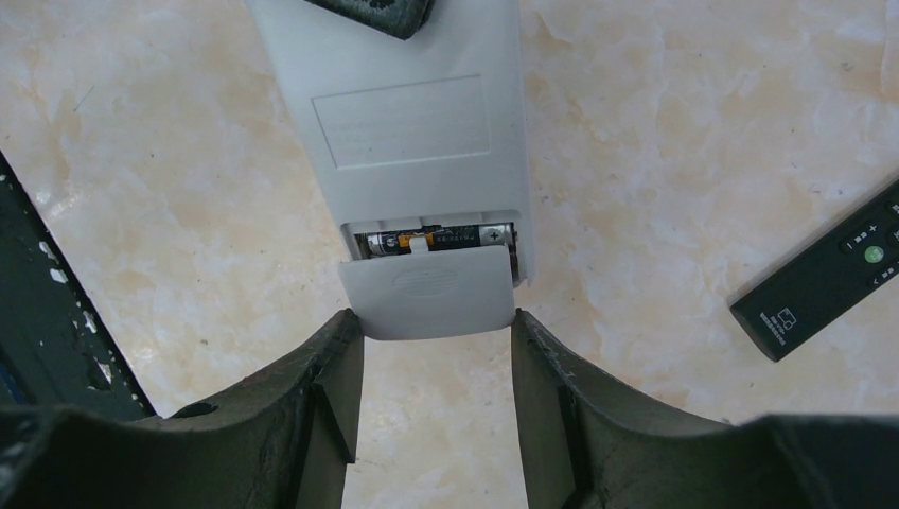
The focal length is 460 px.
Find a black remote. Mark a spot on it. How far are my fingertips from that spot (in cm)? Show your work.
Where the fingertips would meet: at (437, 321), depth ≈ 14.9 cm
Black remote: at (844, 267), depth ≈ 23.9 cm
Forward = object depth - fingertip depth = 23.9 - 14.9 = 9.0 cm
Right of the fingertips ≈ 21.3 cm
Down from the fingertips ≈ -1.5 cm
Total distance = √(forward² + right² + down²) = √(9.0² + 21.3² + (-1.5)²) = 23.2 cm
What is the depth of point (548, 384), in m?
0.090
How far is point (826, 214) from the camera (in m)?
0.250
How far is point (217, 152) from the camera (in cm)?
25.8
